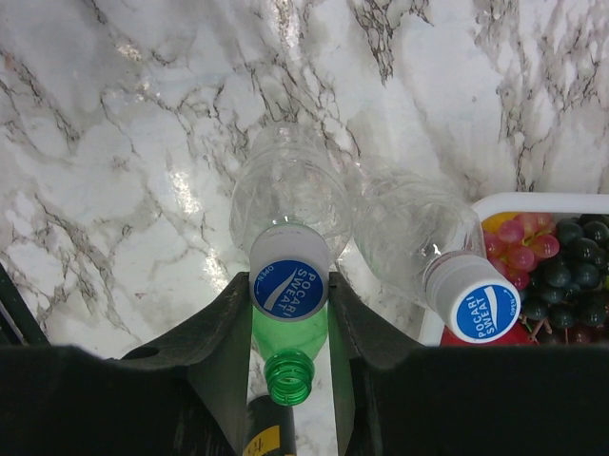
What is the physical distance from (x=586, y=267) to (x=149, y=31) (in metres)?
0.378

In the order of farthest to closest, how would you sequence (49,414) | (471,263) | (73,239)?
1. (73,239)
2. (471,263)
3. (49,414)

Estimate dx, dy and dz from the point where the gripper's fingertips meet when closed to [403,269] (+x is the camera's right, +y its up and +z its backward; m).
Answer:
(0.055, 0.000, -0.038)

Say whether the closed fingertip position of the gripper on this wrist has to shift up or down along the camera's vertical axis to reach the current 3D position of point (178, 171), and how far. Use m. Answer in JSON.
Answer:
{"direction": "up", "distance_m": 0.071}

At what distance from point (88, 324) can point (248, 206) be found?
0.994ft

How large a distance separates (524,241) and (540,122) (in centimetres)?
12.7

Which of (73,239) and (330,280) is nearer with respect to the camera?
(330,280)

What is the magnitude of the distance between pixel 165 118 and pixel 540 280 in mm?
330

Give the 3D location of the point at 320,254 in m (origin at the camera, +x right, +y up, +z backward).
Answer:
(0.005, -0.009, -0.132)

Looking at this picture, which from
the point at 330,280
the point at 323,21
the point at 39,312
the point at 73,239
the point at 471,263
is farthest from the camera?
the point at 39,312

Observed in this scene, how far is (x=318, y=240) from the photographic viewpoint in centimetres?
13.7

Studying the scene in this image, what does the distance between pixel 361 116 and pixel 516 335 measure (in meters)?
0.233

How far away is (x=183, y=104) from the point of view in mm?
305

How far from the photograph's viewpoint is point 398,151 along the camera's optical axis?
13.15 inches

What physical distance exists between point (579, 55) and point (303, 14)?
0.780 feet

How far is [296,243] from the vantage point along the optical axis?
13.0 cm

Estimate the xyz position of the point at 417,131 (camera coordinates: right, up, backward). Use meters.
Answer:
(0.097, 0.087, -0.328)

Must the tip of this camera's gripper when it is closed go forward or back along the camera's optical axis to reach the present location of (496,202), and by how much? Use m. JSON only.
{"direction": "forward", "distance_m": 0.097}

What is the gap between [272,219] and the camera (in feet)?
0.511

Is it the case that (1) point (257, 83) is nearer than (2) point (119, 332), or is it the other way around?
(1) point (257, 83)

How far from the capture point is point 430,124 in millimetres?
327

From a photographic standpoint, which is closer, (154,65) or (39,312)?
(154,65)

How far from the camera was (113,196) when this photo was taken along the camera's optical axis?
0.329 metres

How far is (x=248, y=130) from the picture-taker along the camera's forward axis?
1.040 feet

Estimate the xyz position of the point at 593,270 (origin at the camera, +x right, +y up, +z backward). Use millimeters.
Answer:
(217, -31, -279)

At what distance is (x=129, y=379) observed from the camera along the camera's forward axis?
0.044 m

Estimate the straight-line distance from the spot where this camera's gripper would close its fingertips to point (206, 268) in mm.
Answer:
232
